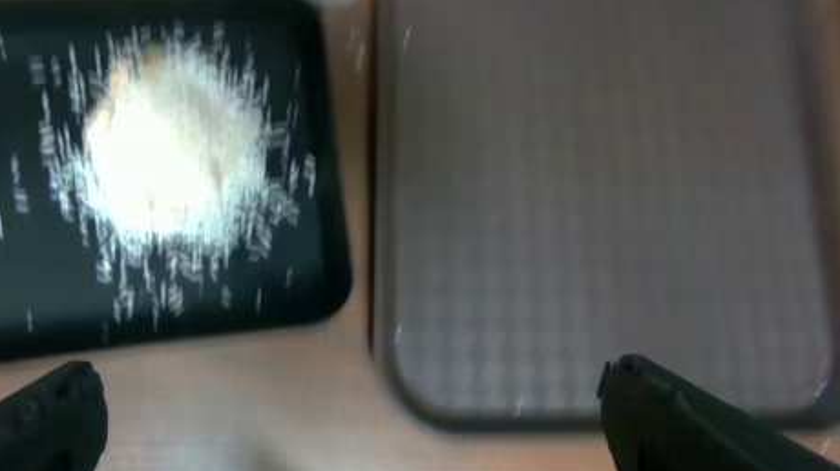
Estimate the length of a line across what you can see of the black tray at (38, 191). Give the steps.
True size ≈ 18.6 cm
Edge pixels: (16, 2), (58, 352)
Size in the image = √((58 − 16)² + (352 − 2)²) = 353 px
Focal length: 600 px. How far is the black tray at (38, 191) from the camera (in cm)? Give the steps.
Distance from the camera = focal length × true size / size in the image = 600 × 18.6 / 353 = 31.6 cm
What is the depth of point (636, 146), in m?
0.369
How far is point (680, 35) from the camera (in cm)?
39.1
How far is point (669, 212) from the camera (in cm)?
36.3
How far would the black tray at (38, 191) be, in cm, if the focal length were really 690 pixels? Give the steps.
Distance from the camera = focal length × true size / size in the image = 690 × 18.6 / 353 = 36.4 cm
